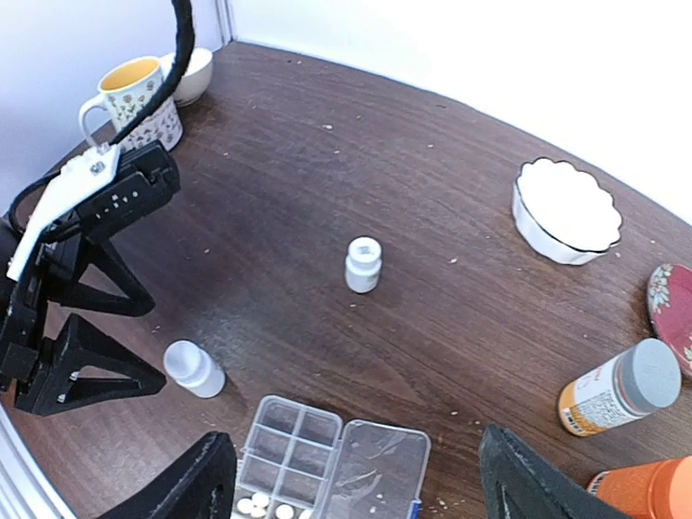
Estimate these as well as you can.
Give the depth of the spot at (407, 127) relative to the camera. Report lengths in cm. 48.3 cm
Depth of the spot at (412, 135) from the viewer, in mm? 470 mm
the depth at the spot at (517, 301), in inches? 13.2 in
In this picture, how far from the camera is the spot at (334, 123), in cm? 48.1 cm
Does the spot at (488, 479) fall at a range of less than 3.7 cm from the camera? No
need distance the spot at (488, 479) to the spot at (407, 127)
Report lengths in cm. 47.3 cm
